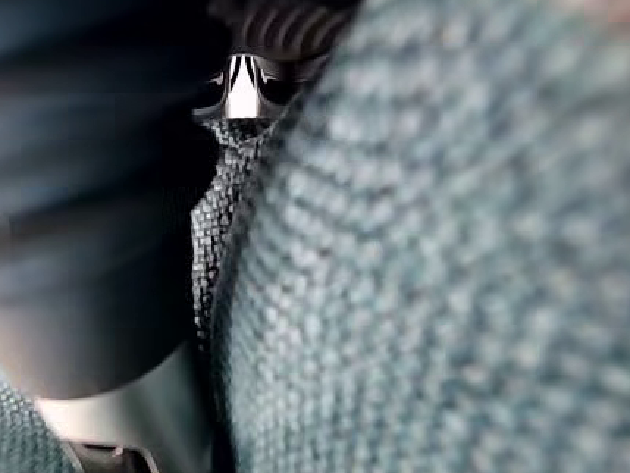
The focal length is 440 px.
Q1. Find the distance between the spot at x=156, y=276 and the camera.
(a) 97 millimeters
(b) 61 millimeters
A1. b

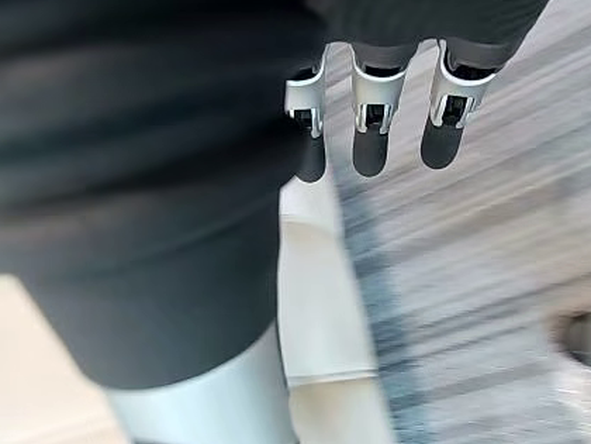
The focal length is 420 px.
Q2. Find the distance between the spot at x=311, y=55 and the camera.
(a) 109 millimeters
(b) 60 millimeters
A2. b

